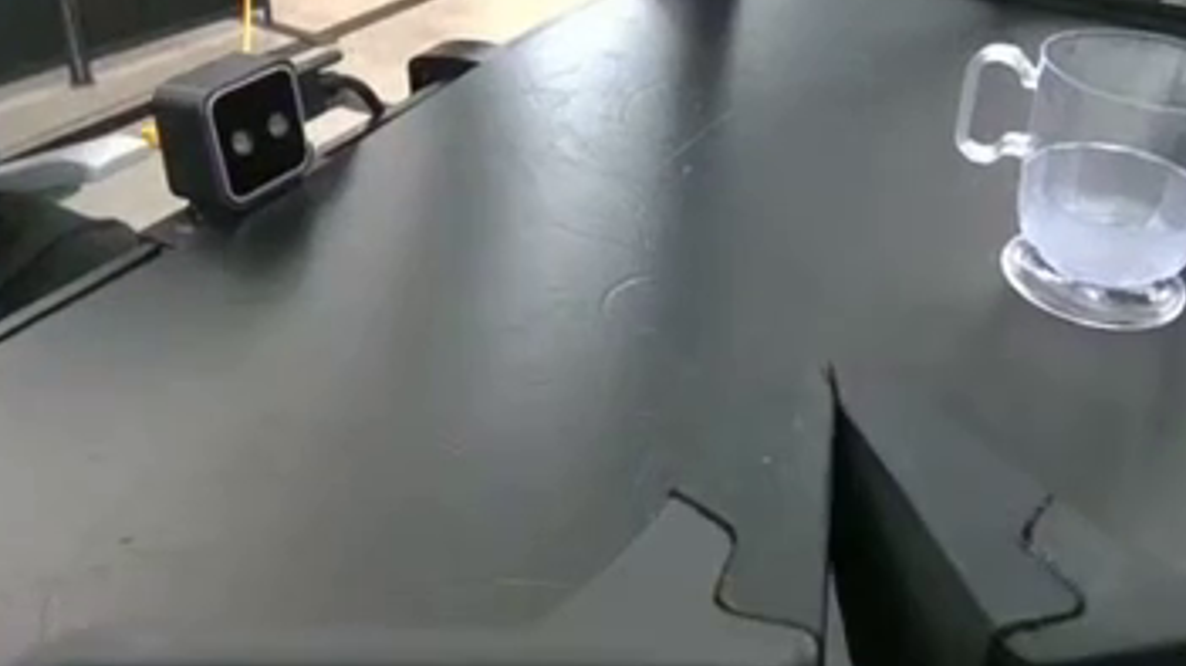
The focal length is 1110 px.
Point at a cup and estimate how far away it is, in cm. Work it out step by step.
Location: (1133, 140)
Edge pixels: (1032, 303), (1135, 34)
Span in the image = √((1135 − 1032)² + (303 − 34)²) = 288 px
Real span ≈ 10.0 cm
Distance from the camera = focal length × real span ÷ span in the image = 1110 × 10.0 ÷ 288 = 38.5 cm
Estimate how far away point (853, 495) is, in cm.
8.3
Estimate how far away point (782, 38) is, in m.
0.58
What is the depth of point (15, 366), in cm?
31.9
